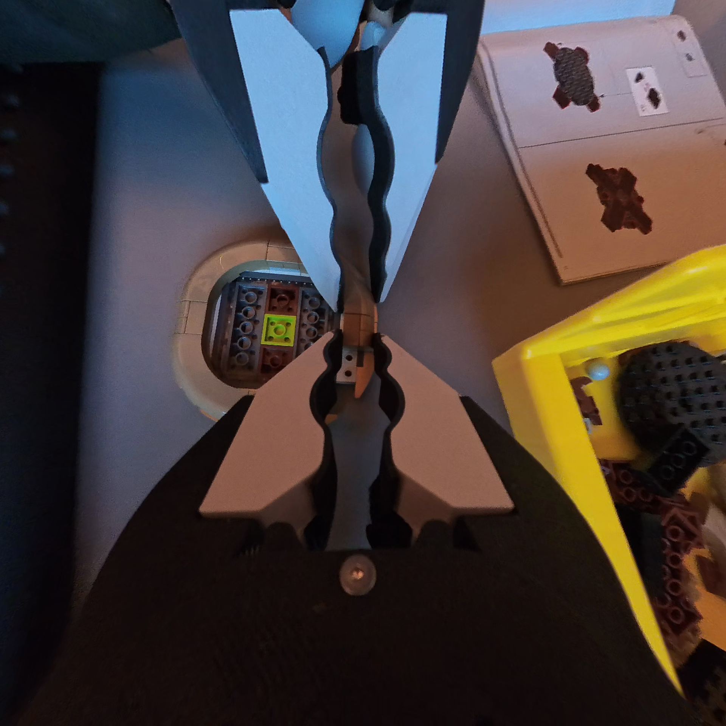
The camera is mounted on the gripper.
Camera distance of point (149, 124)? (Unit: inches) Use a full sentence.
From where the picture was taken, point (149, 124) is about 7.3 inches away.
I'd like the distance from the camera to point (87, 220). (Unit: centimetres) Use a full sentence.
Point (87, 220) lies at roughly 16.7 centimetres from the camera.
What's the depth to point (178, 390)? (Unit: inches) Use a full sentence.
Point (178, 390) is at a depth of 6.1 inches.
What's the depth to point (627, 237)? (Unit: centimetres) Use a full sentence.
The distance from the camera to point (627, 237) is 19.2 centimetres.
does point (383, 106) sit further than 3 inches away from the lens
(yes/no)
yes
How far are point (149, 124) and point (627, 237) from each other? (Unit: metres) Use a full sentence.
The vector from point (149, 124) to point (627, 237) has a length of 0.305 metres.
